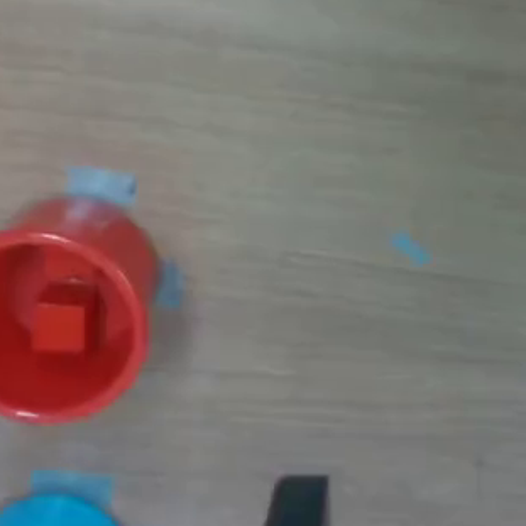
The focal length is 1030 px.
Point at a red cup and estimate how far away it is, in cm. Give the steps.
Location: (39, 306)
Endpoints: (26, 420), (57, 198)
Size in the image = sqrt((57 - 26)^2 + (420 - 198)^2) = 224 px
Real size ≈ 10.5 cm
Distance from the camera = focal length * real size / size in the image = 1030 * 10.5 / 224 = 48.3 cm
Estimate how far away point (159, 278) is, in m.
0.544
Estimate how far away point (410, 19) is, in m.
0.513
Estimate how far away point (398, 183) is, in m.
0.538
